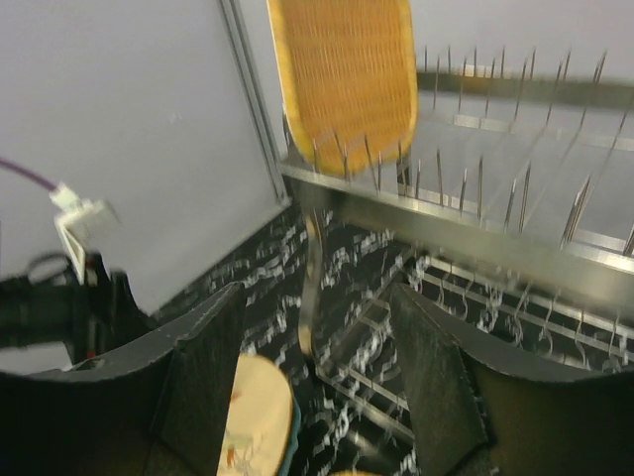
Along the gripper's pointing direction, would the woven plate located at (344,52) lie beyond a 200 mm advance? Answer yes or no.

Yes

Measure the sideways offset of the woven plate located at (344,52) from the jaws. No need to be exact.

Right by 1 in

